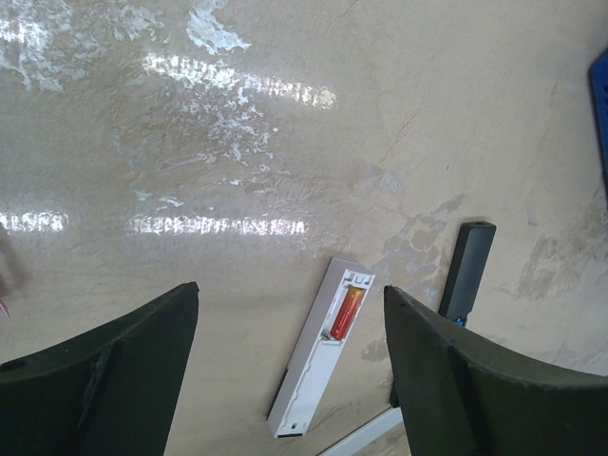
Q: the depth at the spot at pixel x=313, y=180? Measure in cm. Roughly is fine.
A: The camera is 25 centimeters from the spot at pixel x=313, y=180.
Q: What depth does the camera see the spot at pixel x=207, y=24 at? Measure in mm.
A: Somewhere near 191 millimeters.
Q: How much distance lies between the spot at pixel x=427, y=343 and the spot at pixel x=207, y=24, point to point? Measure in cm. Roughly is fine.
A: About 19 centimeters.
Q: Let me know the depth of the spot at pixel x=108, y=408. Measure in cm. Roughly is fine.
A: 8 centimeters, roughly.
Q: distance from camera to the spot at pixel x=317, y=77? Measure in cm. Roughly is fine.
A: That's 23 centimeters.
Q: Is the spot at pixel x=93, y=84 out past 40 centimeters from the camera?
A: Nope.
